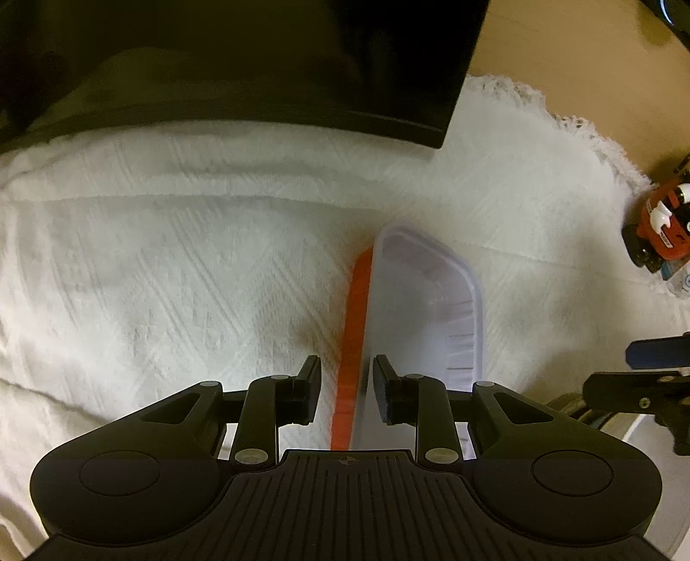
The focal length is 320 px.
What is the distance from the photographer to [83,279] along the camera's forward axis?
194mm

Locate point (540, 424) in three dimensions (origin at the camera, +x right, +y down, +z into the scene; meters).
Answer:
(0.047, 0.035, 0.063)

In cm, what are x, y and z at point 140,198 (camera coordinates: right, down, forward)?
(-16.5, -6.5, 21.5)

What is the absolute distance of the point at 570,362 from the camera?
249 millimetres

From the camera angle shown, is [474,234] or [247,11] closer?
[247,11]

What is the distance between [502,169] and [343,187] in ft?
0.526

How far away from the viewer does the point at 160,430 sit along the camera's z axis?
61 mm

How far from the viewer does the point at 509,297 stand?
269mm

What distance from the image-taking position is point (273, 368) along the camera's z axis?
0.196 m

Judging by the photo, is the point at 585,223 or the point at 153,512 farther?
the point at 585,223

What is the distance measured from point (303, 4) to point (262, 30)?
0.108 ft

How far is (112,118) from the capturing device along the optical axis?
0.213m

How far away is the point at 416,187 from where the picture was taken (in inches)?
10.65

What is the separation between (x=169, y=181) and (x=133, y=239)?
5.4 cm

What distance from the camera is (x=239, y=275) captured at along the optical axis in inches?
8.26

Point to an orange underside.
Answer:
(356, 328)

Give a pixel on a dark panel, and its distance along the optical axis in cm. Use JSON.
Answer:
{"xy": [259, 65], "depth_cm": 18.3}

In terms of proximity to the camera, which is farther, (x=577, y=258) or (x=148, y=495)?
(x=577, y=258)

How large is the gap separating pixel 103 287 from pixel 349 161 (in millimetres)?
224
